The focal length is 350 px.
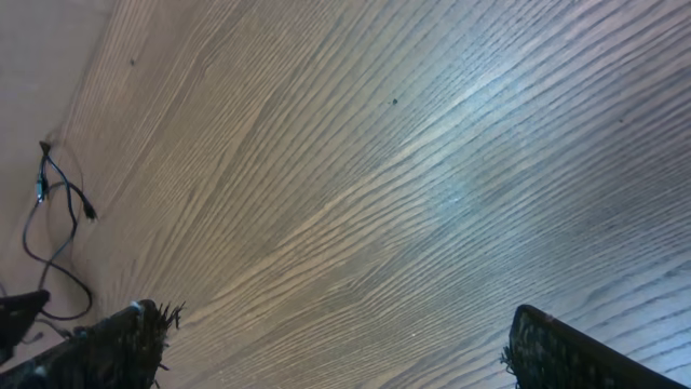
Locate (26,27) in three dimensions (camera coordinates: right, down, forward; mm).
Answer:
(-374, -196, 412)

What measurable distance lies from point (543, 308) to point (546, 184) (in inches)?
3.67

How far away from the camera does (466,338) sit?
0.29 meters

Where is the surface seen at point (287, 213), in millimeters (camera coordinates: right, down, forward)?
(-56, 21, 361)

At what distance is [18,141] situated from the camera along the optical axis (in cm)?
54.1

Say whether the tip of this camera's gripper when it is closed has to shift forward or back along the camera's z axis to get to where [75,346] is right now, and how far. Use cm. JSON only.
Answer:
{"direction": "back", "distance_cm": 2.8}

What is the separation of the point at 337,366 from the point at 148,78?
0.41 metres

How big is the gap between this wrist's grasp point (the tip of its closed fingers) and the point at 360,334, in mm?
268

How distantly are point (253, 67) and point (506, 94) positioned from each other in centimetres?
23.9

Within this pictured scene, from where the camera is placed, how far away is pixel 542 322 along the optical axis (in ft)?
0.27

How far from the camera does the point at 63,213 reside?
60.3 centimetres

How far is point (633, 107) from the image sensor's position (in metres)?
0.21

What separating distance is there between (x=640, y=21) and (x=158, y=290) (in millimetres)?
580

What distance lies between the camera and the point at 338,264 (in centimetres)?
34.1

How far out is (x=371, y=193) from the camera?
1.023 feet

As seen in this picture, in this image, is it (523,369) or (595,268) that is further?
(595,268)

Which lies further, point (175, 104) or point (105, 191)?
point (105, 191)

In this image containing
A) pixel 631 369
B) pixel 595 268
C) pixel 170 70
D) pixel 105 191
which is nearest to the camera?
pixel 631 369

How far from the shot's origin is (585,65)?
0.22 meters

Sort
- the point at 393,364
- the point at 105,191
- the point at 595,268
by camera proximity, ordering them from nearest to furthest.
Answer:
the point at 595,268 < the point at 393,364 < the point at 105,191

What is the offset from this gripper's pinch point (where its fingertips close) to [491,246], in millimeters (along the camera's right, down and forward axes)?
(115, 7, 175)

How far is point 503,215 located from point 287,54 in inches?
9.33

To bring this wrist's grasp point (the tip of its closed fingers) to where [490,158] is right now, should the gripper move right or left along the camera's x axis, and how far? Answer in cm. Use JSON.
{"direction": "right", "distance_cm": 11.0}

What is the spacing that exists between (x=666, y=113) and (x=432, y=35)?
156mm

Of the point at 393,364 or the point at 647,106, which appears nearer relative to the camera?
the point at 647,106

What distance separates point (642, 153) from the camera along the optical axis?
0.22m

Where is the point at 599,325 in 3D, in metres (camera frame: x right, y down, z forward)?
(0.180, 0.093, 0.243)
